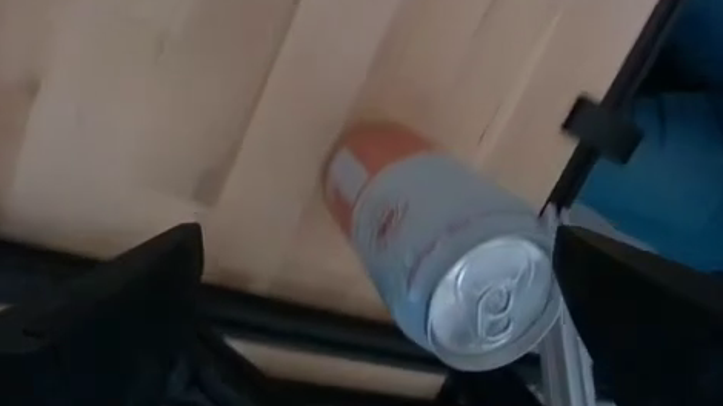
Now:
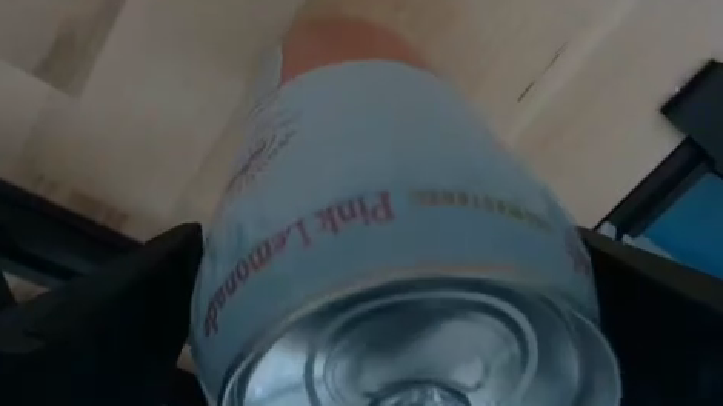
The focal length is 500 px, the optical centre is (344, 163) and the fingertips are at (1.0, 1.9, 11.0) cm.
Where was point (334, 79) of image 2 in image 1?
[404, 172]
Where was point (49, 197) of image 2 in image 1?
[207, 278]
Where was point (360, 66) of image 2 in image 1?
[412, 162]
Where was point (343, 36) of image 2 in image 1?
[382, 139]
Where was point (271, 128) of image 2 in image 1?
[392, 202]
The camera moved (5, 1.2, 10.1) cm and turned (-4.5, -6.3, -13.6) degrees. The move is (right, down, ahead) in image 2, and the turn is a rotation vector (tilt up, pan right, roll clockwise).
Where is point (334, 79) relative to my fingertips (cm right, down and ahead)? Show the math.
Match in image 1: (404, 172)
Lens distortion: small
With the camera's turn undone = (404, 172) rotated by (4.5, 6.3, 13.6) degrees = (461, 154)
Parallax in x = 461 - 334 = 127 px
Pixels from centre = 461 - 344 = 117 px
Depth = (focal length × move right - pixels from centre × move ahead) / parallax = (500 × 5 - 117 × 10.1) / 127 = (2500 - 1181.7) / 127 = 1318.3 / 127 = 10.4 cm
Right of the camera = (x - centre x) × depth / focal length = (334 - 344) × 10.4 / 500 = -0.2 cm
Down from the camera = (y - centre y) × depth / focal length = (79 - 163) × 10.4 / 500 = -1.7 cm
Offset = (right, down, depth) - fingertips = (-0.2, -1.7, 10.4) - (1.0, 1.9, 11.0) = (-1.2, -3.6, -0.6) cm
If I closed now, would that point be between the fingertips? no
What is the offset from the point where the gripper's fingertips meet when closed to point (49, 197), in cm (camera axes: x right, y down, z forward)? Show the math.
Match in image 1: (207, 278)
Lens distortion: small
With the camera's turn undone = (207, 278) rotated by (4.5, 6.3, 13.6) degrees = (248, 208)
Parallax in x = 248 - 49 = 199 px
Pixels from centre = 248 - 344 = -96 px
Depth = (focal length × move right - pixels from centre × move ahead) / parallax = (500 × 5 - (-96) × 10.1) / 199 = (2500 - (-969.6)) / 199 = 3469.6 / 199 = 17.4 cm
Right of the camera = (x - centre x) × depth / focal length = (49 - 344) × 17.4 / 500 = -10.3 cm
Down from the camera = (y - centre y) × depth / focal length = (197 - 163) × 17.4 / 500 = 1.2 cm
Offset = (right, down, depth) - fingertips = (-10.3, 1.2, 17.4) - (1.0, 1.9, 11.0) = (-11.3, -0.7, 6.4) cm
If I closed now, would that point be between the fingertips? no
